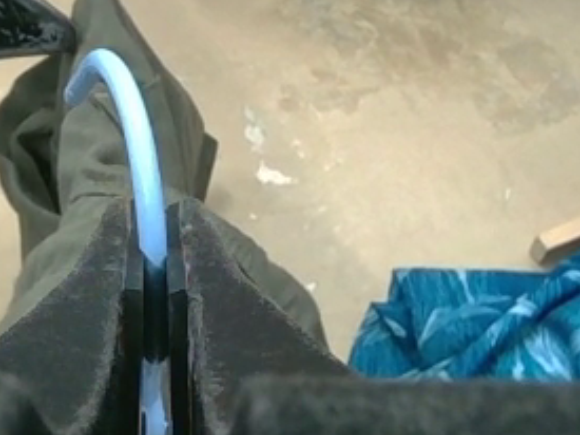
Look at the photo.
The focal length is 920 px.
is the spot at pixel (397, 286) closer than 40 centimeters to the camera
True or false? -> false
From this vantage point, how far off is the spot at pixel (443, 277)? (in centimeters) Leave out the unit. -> 60.5
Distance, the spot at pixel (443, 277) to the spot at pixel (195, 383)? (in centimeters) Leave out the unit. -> 53.9
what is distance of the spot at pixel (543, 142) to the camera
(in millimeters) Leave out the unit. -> 667
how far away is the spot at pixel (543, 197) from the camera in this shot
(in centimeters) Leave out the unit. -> 64.6
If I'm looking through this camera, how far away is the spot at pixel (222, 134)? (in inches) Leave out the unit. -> 26.2
